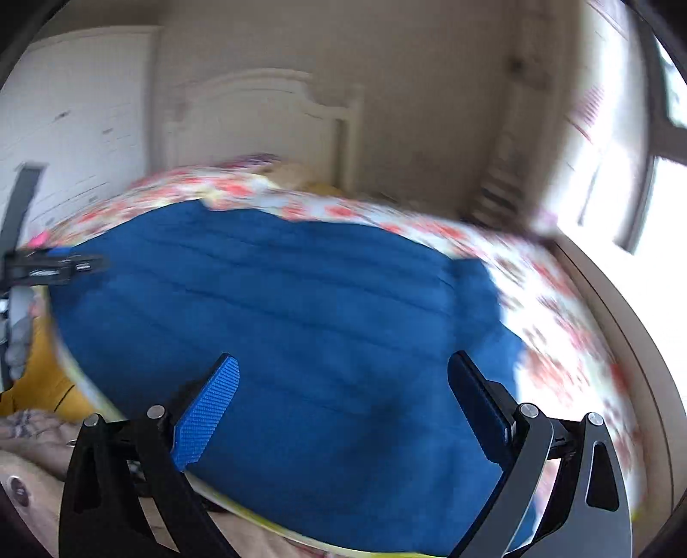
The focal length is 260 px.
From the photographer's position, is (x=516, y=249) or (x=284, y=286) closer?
(x=284, y=286)

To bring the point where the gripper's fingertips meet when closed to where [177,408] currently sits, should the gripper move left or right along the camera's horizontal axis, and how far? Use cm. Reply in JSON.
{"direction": "left", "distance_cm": 5.5}

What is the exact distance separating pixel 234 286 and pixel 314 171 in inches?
49.82

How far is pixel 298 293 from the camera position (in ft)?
0.747

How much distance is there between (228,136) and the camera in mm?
1382

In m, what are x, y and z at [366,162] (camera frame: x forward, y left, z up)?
(1.250, -0.114, 0.621)

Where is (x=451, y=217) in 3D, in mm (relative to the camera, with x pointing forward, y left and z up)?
(1093, -481, 299)

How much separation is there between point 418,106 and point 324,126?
1.615 ft

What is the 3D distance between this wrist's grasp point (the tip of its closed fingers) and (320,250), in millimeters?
170

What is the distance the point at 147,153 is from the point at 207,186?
6.984 feet

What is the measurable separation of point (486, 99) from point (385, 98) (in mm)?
497

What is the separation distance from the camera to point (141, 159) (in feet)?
5.605

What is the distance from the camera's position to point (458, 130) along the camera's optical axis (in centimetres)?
101.8

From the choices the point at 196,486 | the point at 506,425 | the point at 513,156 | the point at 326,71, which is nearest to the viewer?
the point at 506,425

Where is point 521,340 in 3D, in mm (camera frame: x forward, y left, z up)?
(248, -203, -65)

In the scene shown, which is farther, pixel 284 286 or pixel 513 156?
pixel 513 156

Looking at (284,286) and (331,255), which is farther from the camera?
(331,255)

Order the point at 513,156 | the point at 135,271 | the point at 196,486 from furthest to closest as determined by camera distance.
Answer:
the point at 513,156
the point at 135,271
the point at 196,486

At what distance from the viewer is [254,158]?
1.142 metres

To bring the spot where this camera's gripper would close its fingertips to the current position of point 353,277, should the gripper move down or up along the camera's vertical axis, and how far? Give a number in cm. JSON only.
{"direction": "up", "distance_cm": 4.2}

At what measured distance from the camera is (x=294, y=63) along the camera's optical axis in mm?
1057

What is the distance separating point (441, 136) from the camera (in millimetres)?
1064

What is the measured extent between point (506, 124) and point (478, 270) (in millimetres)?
878

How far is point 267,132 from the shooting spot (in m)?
1.299

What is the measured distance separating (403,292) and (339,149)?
3.997 ft

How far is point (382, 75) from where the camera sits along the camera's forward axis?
0.983 m

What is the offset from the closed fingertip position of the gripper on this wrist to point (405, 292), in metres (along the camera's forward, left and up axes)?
(0.110, -0.055, 0.028)
